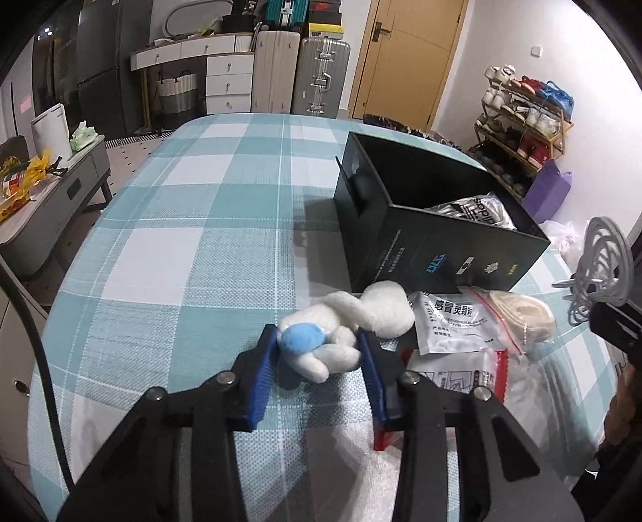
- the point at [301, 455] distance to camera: 10 cm
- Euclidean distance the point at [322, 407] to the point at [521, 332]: 15 cm
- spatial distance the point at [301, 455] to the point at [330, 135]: 43 cm
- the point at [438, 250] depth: 14 cm
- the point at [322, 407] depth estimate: 12 cm
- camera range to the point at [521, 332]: 13 cm
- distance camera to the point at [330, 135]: 39 cm
